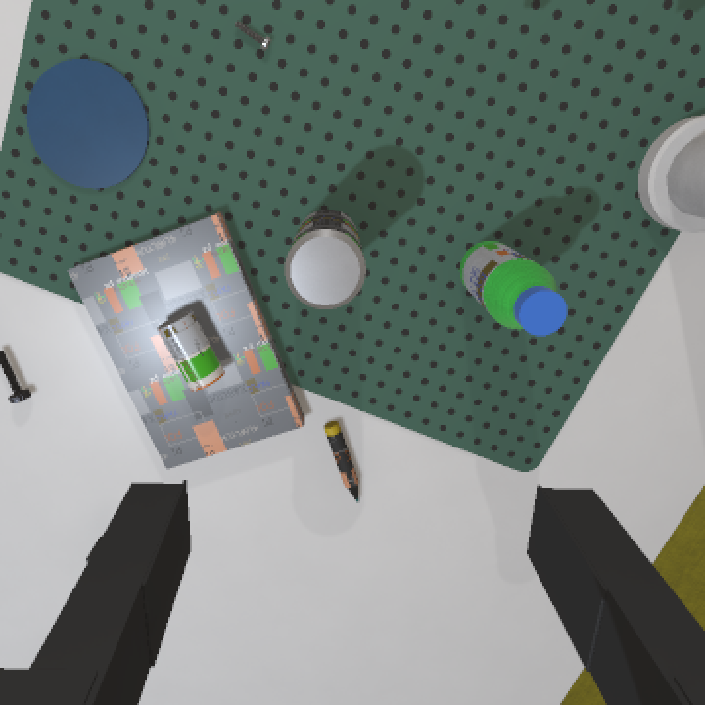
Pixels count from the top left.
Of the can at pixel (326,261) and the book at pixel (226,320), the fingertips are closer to the can.
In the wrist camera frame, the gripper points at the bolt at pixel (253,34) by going up.
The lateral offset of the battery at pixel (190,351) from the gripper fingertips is 11.6 cm to the left.
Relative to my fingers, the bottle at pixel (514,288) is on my right.
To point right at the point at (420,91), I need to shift 7.0 cm to the right and 11.5 cm up.
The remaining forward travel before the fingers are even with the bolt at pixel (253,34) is 39.8 cm.
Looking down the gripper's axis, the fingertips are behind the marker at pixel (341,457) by 38.8 cm.
